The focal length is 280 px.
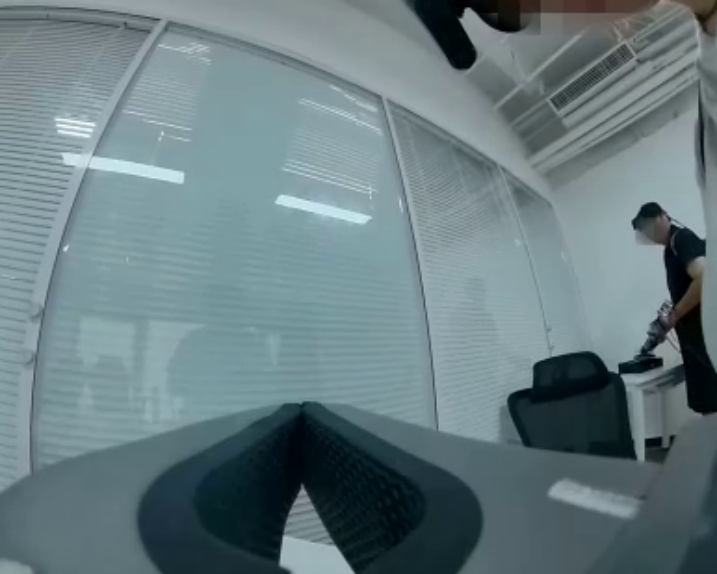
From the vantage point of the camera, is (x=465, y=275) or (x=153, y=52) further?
(x=465, y=275)

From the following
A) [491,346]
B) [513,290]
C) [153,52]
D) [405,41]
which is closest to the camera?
[153,52]

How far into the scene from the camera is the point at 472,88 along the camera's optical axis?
2.27 meters

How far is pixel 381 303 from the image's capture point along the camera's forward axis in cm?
89.3

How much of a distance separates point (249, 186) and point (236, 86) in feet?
1.47

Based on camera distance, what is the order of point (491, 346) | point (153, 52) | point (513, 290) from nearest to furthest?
1. point (153, 52)
2. point (491, 346)
3. point (513, 290)

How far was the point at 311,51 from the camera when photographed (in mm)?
1072

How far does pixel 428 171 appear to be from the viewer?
1285 mm

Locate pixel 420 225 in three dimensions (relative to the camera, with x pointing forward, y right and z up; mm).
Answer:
(1116, 254, 243)

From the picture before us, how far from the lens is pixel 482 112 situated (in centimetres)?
213.0

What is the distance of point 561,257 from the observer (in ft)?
7.27

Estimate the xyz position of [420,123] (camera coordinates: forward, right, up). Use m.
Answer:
(1.412, 0.369, 0.892)

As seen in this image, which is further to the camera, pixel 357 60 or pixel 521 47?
pixel 521 47

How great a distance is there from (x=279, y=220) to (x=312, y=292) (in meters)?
0.23

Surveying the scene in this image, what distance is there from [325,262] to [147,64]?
92.7 centimetres

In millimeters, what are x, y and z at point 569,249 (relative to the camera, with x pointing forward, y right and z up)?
(2446, 2039, 319)

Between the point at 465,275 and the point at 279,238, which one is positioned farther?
the point at 465,275

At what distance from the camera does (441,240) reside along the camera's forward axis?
117.1 centimetres

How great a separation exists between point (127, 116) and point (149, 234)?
0.40 metres

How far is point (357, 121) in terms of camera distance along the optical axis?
109.7 centimetres

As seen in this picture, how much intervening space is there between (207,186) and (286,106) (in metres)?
0.49

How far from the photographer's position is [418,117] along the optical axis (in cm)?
138.8

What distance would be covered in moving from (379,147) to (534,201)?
5.734 feet
